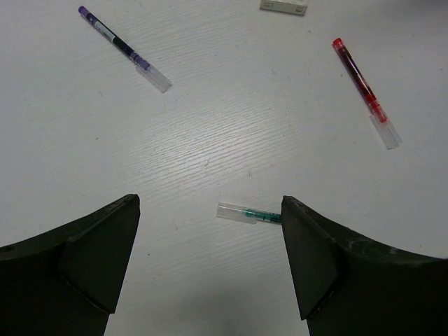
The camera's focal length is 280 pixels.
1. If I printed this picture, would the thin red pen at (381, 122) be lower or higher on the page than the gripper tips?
higher
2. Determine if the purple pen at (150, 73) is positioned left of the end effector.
yes
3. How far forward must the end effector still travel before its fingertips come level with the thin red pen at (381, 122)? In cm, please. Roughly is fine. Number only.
16
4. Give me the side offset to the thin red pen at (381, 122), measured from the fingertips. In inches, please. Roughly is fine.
8 to the right
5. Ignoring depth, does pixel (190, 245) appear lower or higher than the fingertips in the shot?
lower
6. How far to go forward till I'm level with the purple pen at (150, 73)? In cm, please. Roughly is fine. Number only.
20
